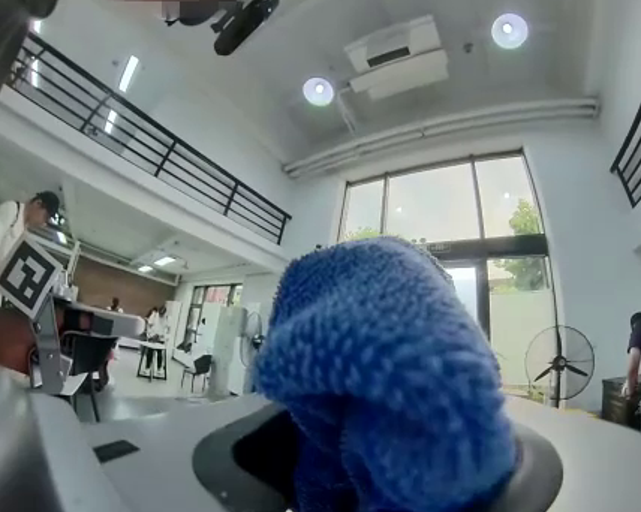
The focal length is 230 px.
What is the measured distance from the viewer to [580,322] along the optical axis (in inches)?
55.14

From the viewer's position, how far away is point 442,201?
3331 millimetres

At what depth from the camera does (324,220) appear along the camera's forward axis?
4.342 meters

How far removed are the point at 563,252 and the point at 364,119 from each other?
436.8 cm

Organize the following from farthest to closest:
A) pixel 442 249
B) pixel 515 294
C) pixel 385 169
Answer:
pixel 385 169 → pixel 442 249 → pixel 515 294

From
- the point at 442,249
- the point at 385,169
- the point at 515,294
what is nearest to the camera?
the point at 515,294

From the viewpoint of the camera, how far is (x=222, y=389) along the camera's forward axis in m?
3.743

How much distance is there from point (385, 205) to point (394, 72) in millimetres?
2226

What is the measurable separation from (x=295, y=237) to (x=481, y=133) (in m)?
3.931

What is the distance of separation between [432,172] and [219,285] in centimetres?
584.6

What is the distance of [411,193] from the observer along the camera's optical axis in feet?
12.359

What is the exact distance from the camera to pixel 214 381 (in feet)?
12.997

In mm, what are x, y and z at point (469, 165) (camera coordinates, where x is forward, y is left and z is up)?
(3245, -2483, 1647)

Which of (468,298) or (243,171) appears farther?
(243,171)

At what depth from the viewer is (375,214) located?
4.045m

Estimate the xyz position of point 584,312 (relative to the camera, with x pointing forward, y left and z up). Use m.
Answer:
(1.397, -2.895, -0.588)

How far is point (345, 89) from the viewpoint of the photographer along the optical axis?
3461mm

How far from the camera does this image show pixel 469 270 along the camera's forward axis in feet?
8.828

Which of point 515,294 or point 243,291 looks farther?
point 243,291

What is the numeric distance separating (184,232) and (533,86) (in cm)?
623.8

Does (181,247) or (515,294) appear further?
(181,247)

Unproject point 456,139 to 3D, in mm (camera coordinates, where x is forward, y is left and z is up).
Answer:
(3227, -2211, 2072)

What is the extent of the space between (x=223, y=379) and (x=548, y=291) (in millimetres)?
5373
